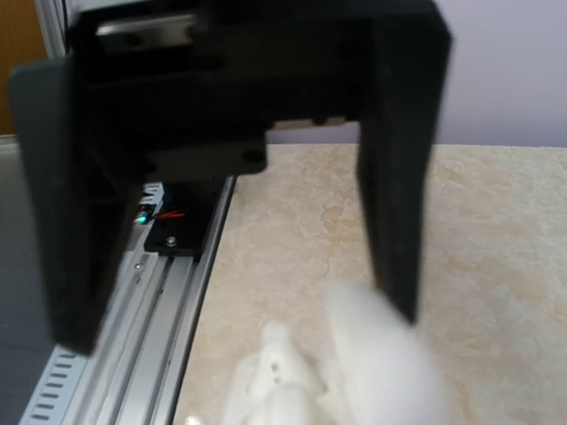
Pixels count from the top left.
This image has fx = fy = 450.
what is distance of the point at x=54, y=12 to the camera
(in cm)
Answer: 63.1 cm
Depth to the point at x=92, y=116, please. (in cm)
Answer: 12.7 cm
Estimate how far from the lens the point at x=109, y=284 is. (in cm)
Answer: 12.9 cm
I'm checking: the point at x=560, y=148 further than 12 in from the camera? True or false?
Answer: true
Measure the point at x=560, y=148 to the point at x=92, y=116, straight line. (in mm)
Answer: 756 mm
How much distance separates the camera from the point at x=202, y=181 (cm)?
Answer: 55.0 cm
